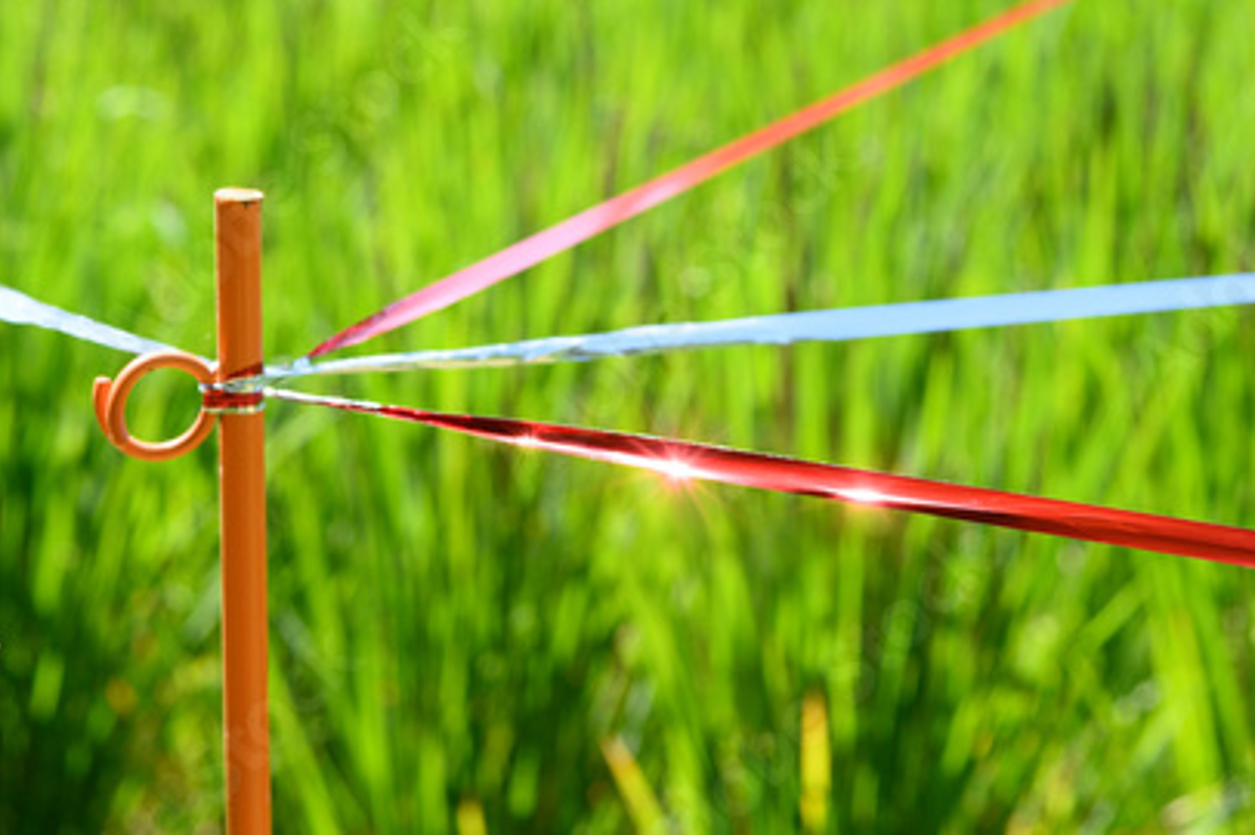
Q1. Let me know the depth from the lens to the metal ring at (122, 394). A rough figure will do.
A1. roughly 76 cm

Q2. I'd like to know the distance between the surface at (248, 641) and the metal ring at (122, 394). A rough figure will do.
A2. roughly 7 cm

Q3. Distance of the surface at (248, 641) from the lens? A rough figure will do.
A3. roughly 78 cm

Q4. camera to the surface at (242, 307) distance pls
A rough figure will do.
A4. roughly 77 cm

